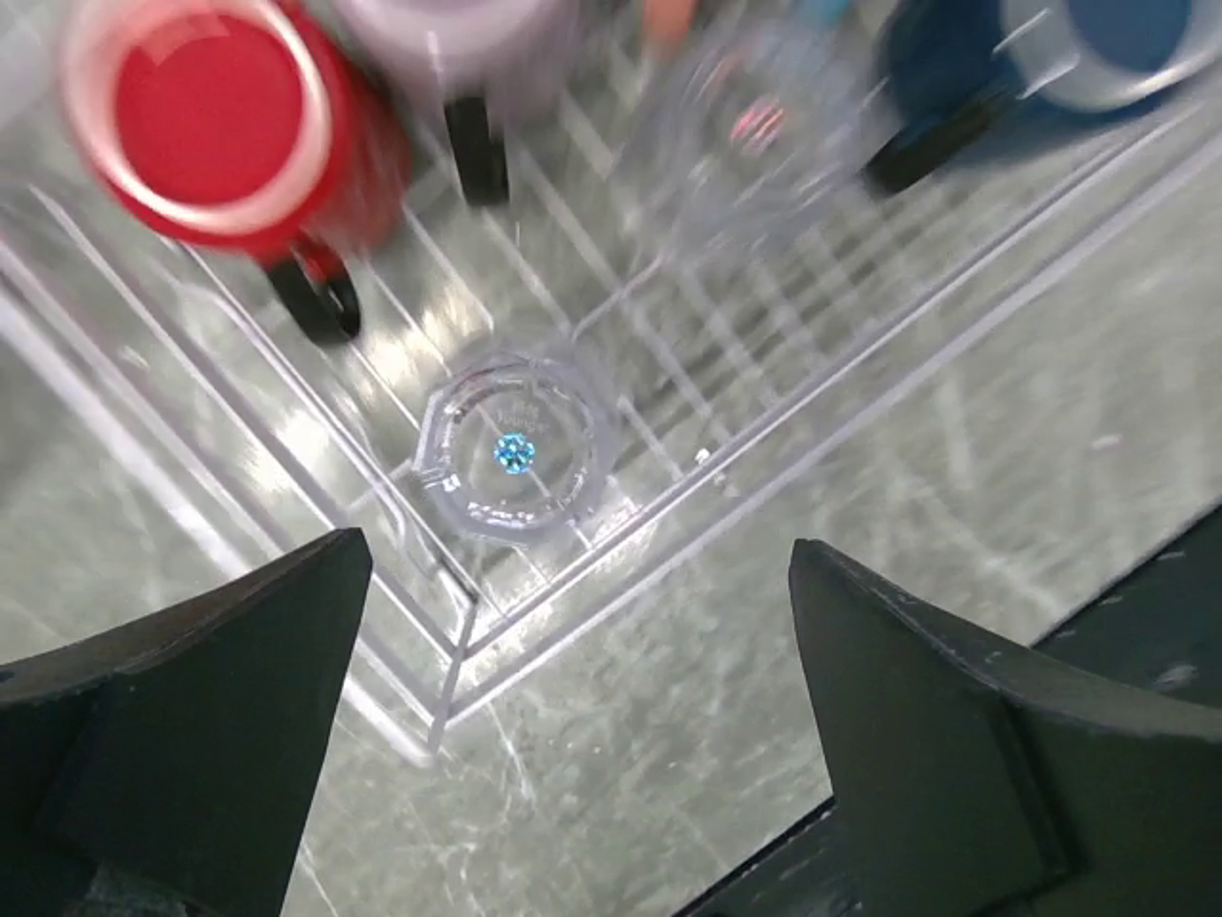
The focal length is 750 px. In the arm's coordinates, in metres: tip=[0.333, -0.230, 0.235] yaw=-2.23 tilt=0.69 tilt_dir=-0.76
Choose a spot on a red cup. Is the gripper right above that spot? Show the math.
Red cup: pixel (226, 123)
Going straight down, the gripper lands at: (562, 409)
Offset right in the picture ≈ -0.103 m
Offset up in the picture ≈ 0.101 m
Picture right, in the arm's axes = (cos(yaw), sin(yaw)) = (cos(-2.23), sin(-2.23)) = (-0.612, -0.790)
Picture up, in the arm's axes = (-sin(yaw), cos(yaw)) = (0.790, -0.612)
Move = offset right × picture right + offset up × picture up = -0.103 × (-0.612, -0.790) + 0.101 × (0.790, -0.612) = (0.143, 0.020) m
Goal = tip + move = (0.333, -0.230) + (0.143, 0.020) = (0.476, -0.210) m
Distance to move = √(0.143² + 0.020²) = 0.144 m
Lined up (within 0.02 m)? 0.144 ≥ 0.02, so no
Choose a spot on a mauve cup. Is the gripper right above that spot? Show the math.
Mauve cup: pixel (485, 65)
Going straight down, the gripper lands at: (562, 409)
Offset right in the picture ≈ -0.026 m
Offset up in the picture ≈ 0.122 m
Picture right, in the arm's axes = (cos(yaw), sin(yaw)) = (cos(-2.23), sin(-2.23)) = (-0.612, -0.790)
Picture up, in the arm's axes = (-sin(yaw), cos(yaw)) = (0.790, -0.612)
Move = offset right × picture right + offset up × picture up = -0.026 × (-0.612, -0.790) + 0.122 × (0.790, -0.612) = (0.112, -0.054) m
Goal = tip + move = (0.333, -0.230) + (0.112, -0.054) = (0.445, -0.284) m
Distance to move = √(0.112² + (-0.054)²) = 0.124 m
Lined up (within 0.02 m)? 0.124 ≥ 0.02, so no
